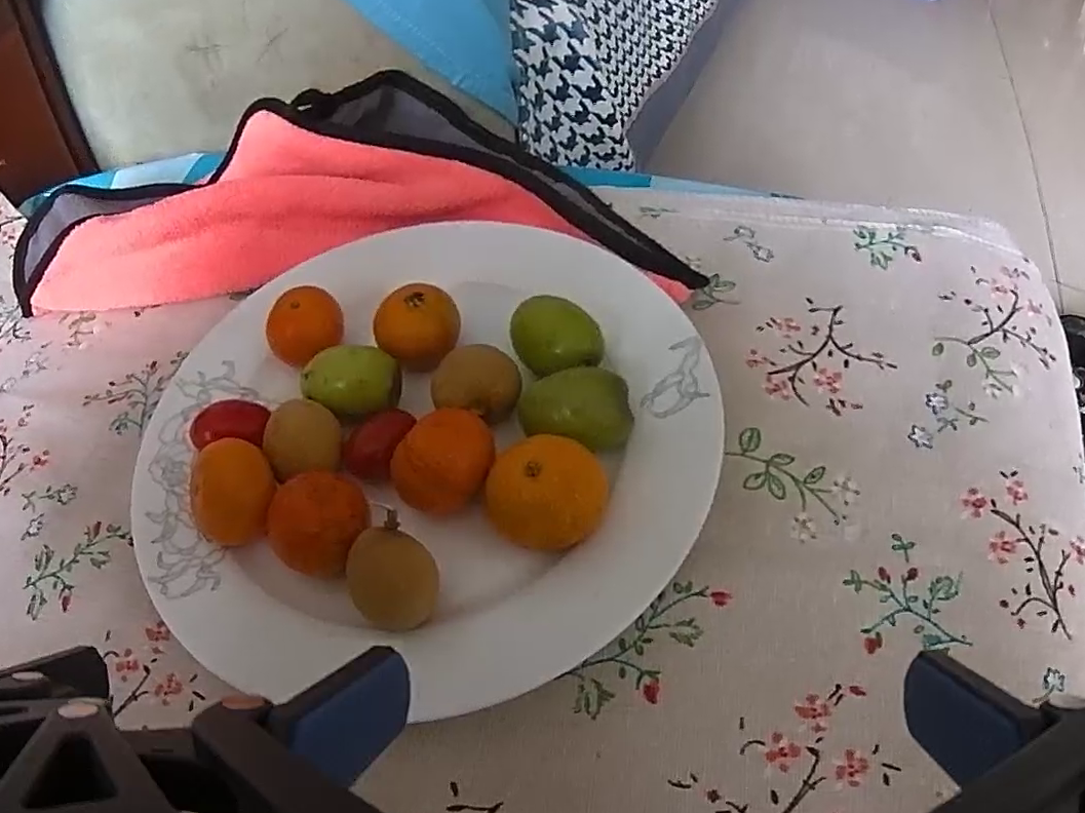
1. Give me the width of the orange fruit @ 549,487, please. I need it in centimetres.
roughly 3.4 cm
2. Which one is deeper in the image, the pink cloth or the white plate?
the pink cloth
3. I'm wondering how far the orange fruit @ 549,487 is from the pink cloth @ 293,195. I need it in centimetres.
roughly 19.8 cm
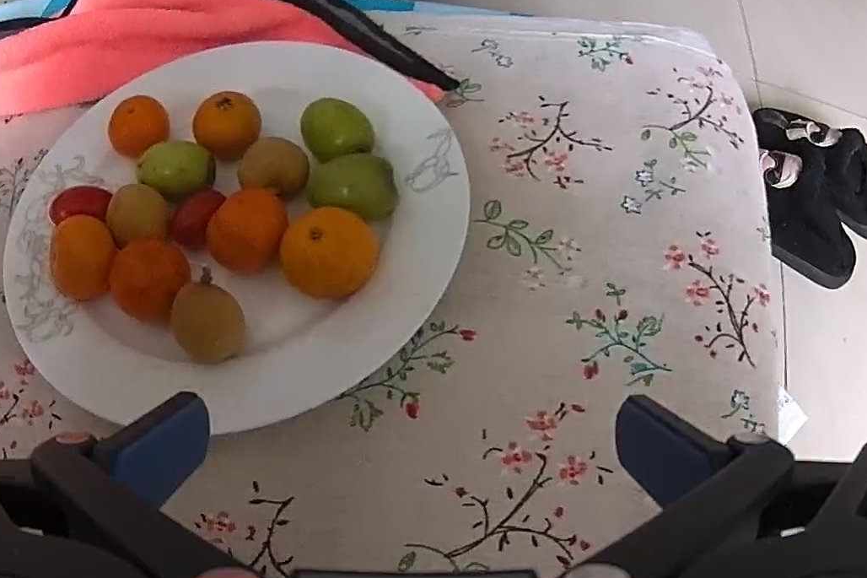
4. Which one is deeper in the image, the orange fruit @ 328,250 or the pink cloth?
the pink cloth
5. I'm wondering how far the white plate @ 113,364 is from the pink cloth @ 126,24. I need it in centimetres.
roughly 19.4 cm
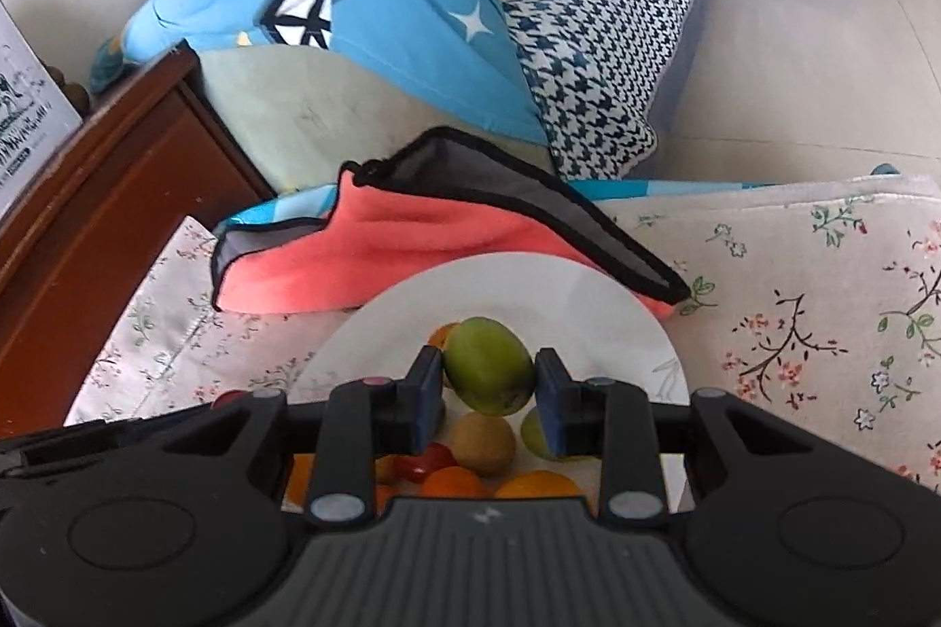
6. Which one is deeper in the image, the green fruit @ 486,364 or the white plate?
the white plate
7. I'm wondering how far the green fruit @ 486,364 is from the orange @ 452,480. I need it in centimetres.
roughly 7.4 cm
